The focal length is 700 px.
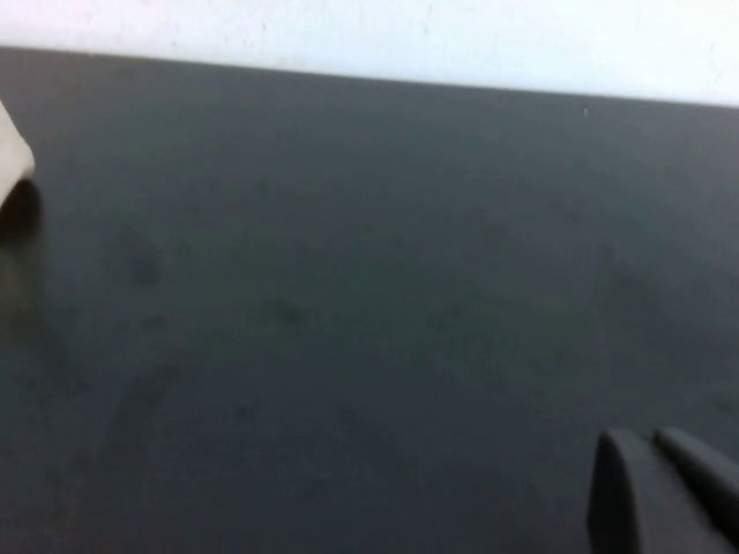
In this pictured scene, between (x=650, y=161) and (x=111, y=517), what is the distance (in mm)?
463

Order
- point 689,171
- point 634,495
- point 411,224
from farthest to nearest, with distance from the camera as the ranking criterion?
point 689,171
point 411,224
point 634,495

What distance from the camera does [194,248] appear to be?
0.384m

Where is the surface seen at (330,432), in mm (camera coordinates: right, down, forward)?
(-16, 61, 303)

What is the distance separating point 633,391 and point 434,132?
0.856 feet

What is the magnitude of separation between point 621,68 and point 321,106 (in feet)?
0.919

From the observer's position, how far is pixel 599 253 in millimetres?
438

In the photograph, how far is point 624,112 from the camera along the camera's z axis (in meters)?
0.608

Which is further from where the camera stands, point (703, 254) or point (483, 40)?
point (483, 40)

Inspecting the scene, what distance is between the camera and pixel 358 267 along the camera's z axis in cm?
39.3

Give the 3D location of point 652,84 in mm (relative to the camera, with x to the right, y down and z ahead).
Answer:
(258, -187, 638)

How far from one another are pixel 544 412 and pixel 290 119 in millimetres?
293

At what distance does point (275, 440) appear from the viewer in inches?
11.64

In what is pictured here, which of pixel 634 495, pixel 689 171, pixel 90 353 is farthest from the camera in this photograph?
pixel 689 171

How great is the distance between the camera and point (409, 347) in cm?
34.9

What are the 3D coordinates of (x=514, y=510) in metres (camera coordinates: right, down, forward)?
(0.060, 0.089, 0.287)

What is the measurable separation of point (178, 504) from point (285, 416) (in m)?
0.059

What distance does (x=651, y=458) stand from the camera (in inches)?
3.97

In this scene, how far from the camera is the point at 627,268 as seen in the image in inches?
16.95

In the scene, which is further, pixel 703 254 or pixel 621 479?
pixel 703 254

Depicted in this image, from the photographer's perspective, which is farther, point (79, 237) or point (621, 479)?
point (79, 237)

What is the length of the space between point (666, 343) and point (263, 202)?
0.244 meters

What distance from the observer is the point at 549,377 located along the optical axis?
34.8 centimetres
